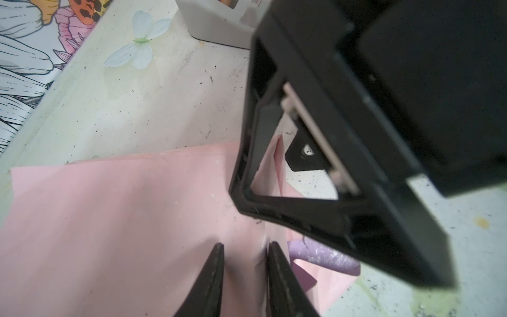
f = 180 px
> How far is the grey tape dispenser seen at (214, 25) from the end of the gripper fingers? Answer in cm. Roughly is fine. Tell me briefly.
About 23cm.
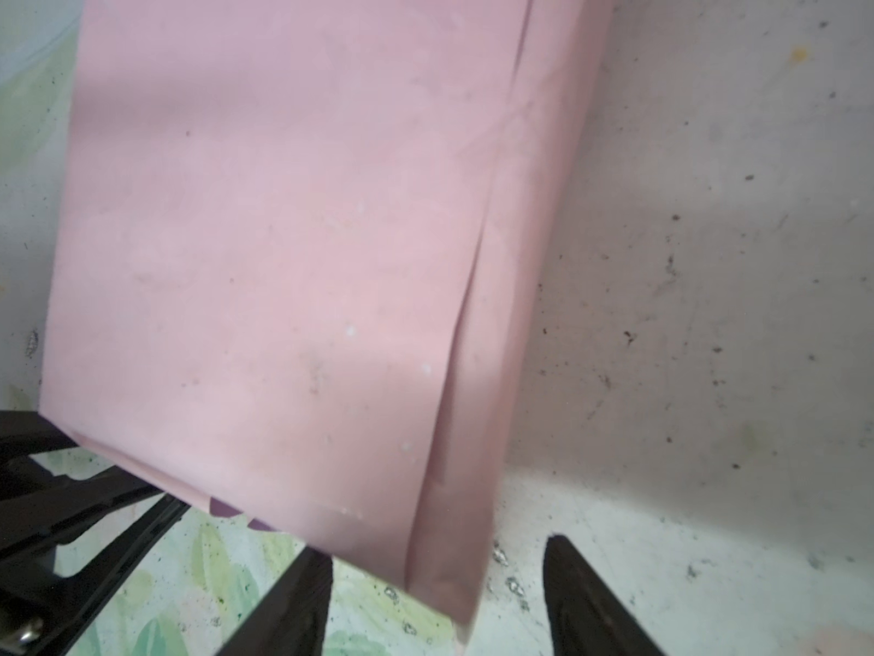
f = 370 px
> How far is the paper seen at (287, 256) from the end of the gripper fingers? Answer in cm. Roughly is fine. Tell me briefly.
About 8cm.
